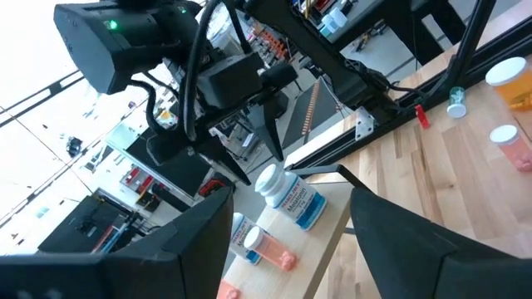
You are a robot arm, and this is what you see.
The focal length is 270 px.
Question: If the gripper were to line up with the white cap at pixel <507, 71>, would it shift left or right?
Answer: My answer: right.

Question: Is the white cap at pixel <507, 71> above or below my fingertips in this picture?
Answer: The white cap at pixel <507, 71> appears above the fingertips in the picture.

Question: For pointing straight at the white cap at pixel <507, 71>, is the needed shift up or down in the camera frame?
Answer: Up, in its own frame.

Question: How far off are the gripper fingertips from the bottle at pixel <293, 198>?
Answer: The gap is 0.221m.

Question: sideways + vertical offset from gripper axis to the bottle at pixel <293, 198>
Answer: The gripper should go 0.019m right and 0.109m down.

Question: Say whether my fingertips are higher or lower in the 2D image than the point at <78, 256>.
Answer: In the 2D image, the fingertips appear higher than the point at <78, 256>.

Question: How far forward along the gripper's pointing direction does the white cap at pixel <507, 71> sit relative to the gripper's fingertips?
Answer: 0.277m or so.

